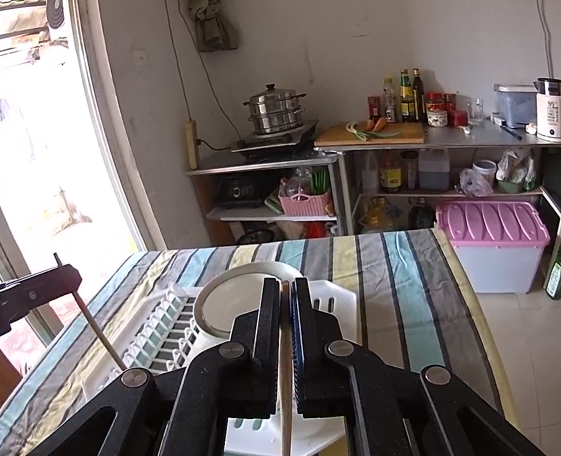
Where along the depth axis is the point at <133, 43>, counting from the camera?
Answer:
approx. 106.7 centimeters
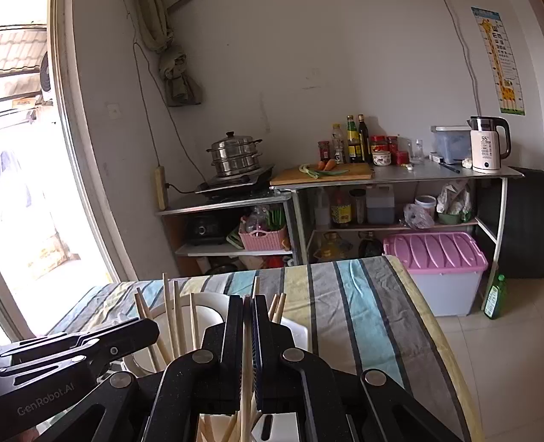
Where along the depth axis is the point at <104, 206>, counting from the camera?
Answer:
approx. 105.6 centimeters
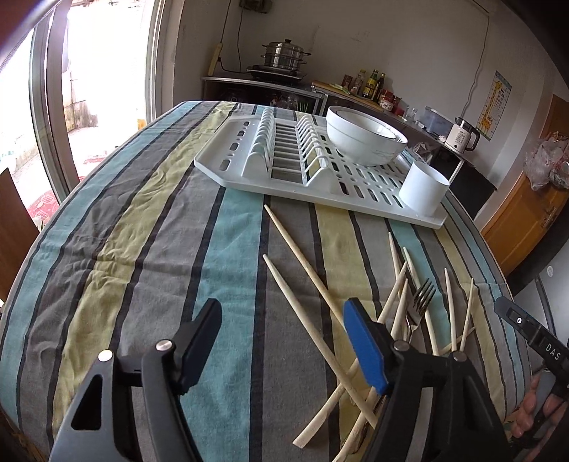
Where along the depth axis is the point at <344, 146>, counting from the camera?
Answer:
approx. 32.6 centimeters
